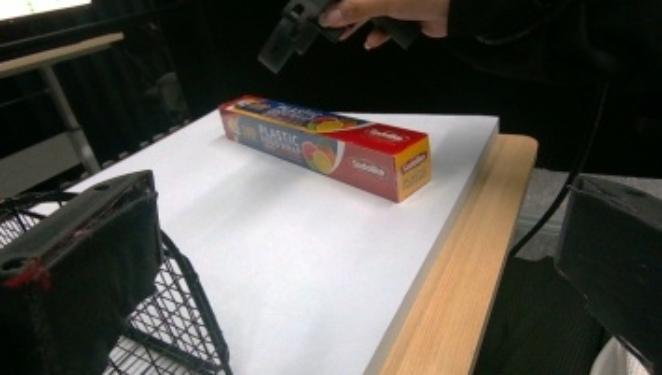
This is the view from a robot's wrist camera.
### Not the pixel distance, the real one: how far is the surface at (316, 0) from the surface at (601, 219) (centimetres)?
32.0 cm

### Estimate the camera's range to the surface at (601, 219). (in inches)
3.1 in

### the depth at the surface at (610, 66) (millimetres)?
296 mm

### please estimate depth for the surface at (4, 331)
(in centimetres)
5.5 cm

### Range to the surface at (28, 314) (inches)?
2.1 in

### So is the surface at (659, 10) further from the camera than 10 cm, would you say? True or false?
True

